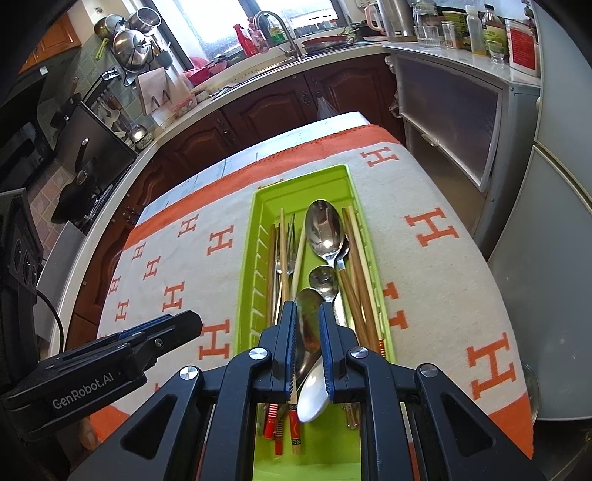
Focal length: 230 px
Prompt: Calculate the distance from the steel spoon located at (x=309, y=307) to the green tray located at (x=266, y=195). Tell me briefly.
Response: Around 165 millimetres, point to point.

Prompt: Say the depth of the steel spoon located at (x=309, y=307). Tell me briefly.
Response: Its depth is about 164 millimetres.

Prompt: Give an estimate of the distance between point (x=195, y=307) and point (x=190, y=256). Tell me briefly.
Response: approx 98 millimetres

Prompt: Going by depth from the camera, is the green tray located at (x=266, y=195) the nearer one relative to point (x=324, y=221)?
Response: no

